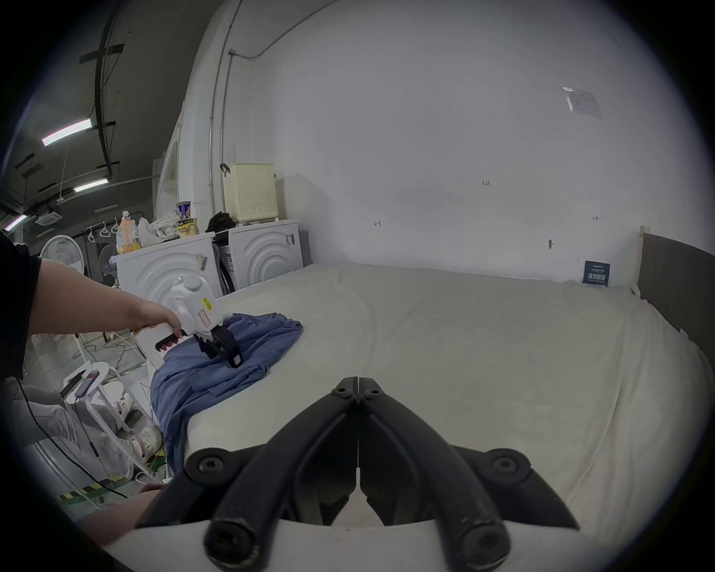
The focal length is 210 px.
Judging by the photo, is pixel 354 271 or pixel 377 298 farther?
pixel 354 271

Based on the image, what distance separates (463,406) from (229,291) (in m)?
1.293

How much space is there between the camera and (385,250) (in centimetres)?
128.6

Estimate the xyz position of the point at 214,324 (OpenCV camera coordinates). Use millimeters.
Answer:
(-311, 84, 388)

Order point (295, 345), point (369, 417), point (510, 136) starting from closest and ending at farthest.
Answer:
point (369, 417) < point (295, 345) < point (510, 136)

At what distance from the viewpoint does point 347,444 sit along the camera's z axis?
77 millimetres

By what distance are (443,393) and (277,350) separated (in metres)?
0.362

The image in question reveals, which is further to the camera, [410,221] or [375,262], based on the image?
[375,262]

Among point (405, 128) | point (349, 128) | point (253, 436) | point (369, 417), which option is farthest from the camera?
point (349, 128)

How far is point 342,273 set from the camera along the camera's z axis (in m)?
1.084

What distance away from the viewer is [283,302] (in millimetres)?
767

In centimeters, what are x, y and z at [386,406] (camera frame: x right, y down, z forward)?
(1.2, 5.1, 8.0)

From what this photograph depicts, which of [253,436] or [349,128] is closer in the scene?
[253,436]

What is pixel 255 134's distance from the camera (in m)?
1.698

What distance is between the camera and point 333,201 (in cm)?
140.7

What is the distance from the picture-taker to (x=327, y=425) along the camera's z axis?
0.222 ft

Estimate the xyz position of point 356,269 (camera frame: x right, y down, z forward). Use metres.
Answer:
(-0.008, -0.093, 1.160)

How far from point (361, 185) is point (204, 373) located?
4.151 feet

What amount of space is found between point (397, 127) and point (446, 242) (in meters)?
0.729

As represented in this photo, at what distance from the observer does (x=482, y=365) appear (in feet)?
1.132

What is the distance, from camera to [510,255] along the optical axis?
2.864 feet

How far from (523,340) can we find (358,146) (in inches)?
52.93

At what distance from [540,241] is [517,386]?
0.875 metres
